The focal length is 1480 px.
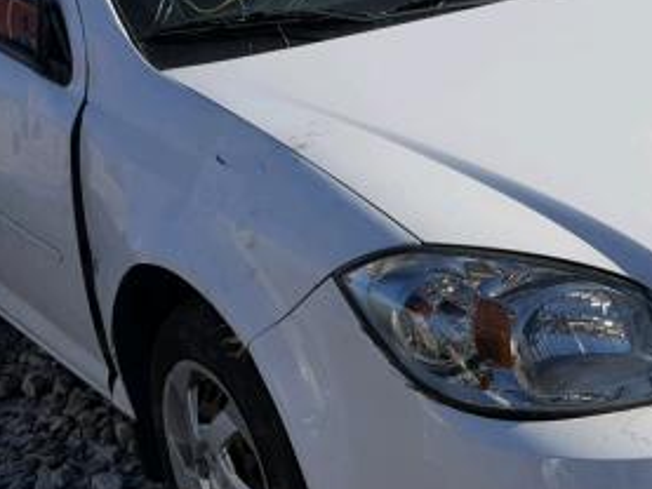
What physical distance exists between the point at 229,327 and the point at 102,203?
0.52 meters

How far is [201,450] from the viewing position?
299cm

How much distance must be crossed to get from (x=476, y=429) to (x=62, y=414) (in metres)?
2.04

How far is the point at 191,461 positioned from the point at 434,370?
87 cm

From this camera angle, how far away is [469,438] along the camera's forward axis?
89.2 inches

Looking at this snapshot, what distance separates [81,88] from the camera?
3.17 metres

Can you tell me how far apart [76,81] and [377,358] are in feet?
3.80

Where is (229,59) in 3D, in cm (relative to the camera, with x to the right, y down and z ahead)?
(-20, -38, 305)

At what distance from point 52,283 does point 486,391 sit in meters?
1.46

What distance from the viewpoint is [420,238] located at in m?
2.38

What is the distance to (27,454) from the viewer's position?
12.7ft

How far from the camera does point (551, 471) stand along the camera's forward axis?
221cm

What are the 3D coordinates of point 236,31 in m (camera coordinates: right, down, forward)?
(-0.19, -0.45, 3.16)

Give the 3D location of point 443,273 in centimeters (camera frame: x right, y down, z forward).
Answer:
(19, 5, 237)

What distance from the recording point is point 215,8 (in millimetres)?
3229

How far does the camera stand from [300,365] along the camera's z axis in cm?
249

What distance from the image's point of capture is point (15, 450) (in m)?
3.91

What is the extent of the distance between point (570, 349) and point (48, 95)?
147 cm
